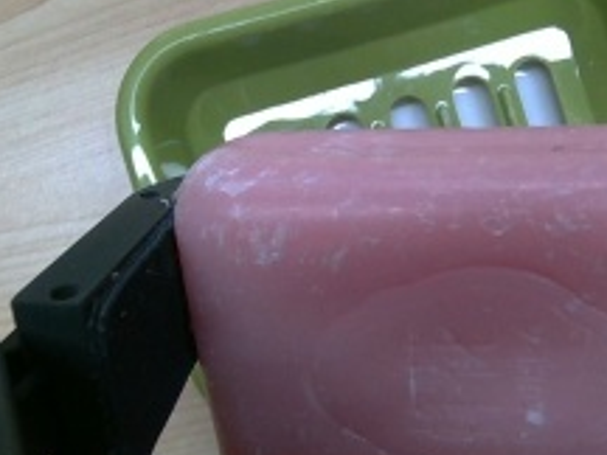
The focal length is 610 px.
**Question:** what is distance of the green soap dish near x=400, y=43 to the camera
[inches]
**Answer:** About 6.0 inches from the camera.

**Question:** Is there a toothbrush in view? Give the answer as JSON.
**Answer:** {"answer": "no"}

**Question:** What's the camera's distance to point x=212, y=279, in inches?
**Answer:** Close to 3.2 inches.

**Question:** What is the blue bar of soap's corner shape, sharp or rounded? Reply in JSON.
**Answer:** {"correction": "The bar of soap is pink, not blue.", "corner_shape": "rounded"}

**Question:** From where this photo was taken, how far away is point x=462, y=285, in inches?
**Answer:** I'd estimate 2.8 inches.

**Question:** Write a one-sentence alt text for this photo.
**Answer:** A bar of soap is held by a black gripper above a slotted dish on a wooden surface.

